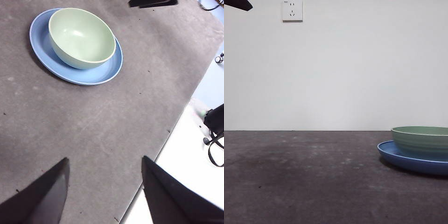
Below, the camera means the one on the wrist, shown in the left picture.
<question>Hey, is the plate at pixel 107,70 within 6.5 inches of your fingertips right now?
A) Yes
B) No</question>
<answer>B</answer>
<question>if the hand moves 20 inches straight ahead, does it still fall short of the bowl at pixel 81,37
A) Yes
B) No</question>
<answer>B</answer>
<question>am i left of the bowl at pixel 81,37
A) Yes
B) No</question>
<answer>B</answer>
